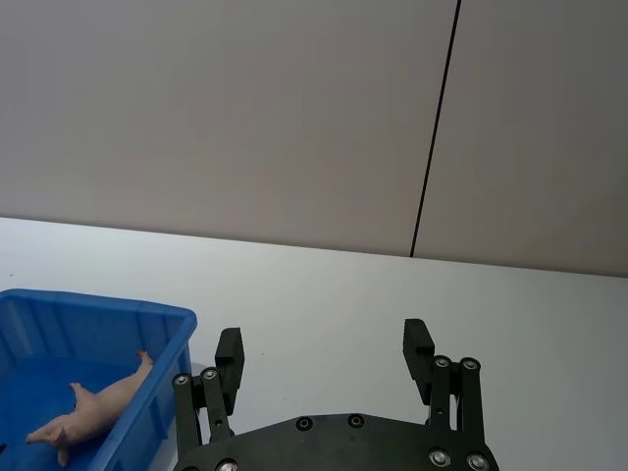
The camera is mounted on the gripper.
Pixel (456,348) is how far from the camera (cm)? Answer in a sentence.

Relative to the camera, pixel (456,348) sits at a depth of 40.3 centimetres.

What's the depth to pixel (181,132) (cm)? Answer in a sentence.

The estimated depth of pixel (181,132) from the camera is 51.4 centimetres.

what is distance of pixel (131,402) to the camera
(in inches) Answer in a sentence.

From where the picture was taken, pixel (131,402) is about 9.5 inches away.

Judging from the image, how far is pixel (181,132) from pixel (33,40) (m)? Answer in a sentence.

From pixel (181,132) to pixel (33,40) it is 0.208 metres.

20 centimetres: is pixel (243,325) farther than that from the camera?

Yes.

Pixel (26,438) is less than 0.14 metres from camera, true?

No.

